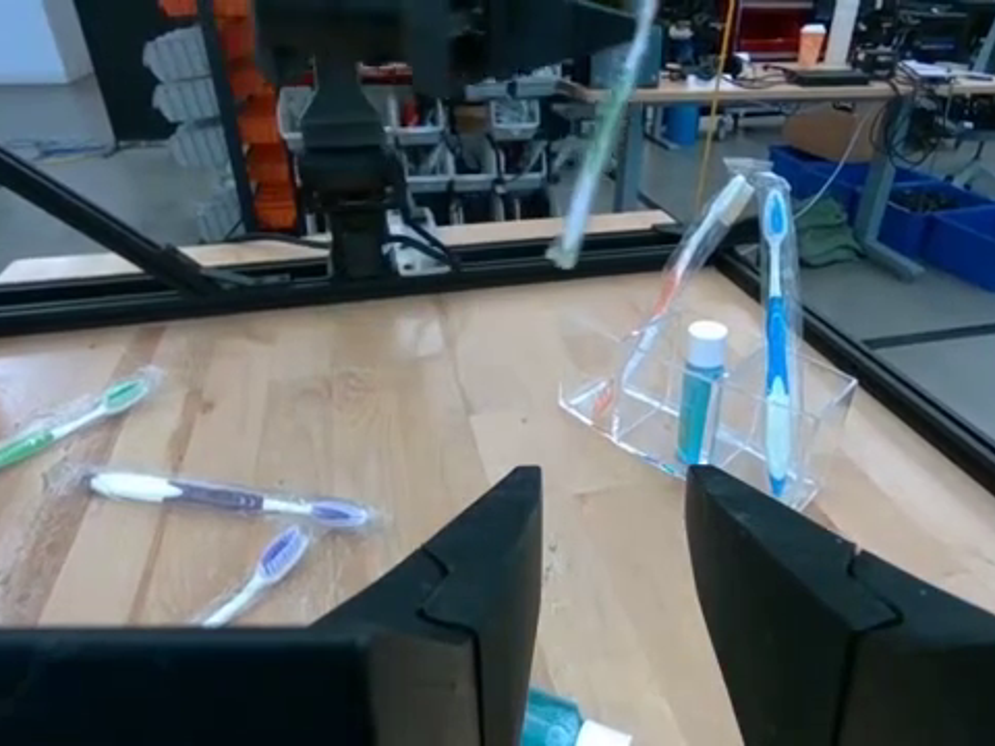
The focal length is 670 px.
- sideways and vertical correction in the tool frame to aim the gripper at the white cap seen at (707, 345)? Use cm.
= 8.0 to the right / 6.2 down
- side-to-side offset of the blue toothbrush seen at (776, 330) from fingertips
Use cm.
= 12.6 to the right
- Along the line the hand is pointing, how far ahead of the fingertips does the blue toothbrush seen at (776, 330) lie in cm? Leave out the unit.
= 29.2
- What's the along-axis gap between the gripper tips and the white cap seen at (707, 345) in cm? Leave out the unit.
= 26.9
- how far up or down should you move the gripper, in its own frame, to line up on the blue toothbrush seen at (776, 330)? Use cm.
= 6.0 down
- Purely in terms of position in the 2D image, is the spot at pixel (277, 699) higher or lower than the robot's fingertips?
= lower
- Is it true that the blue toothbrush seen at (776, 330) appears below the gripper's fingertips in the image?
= no
